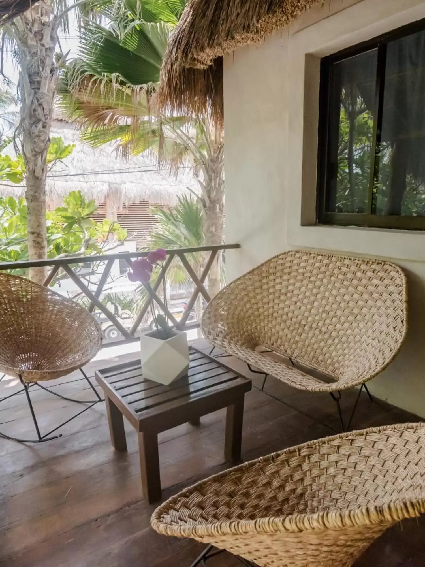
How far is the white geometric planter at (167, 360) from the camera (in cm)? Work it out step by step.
Edges: (173, 330), (173, 382)
Physical span ≈ 21.8 cm
Span in the image = 382 - 330 = 52 px
Focal length ≈ 400 px
Depth = focal length * physical span / span in the image = 400 * 21.8 / 52 = 167.7 cm
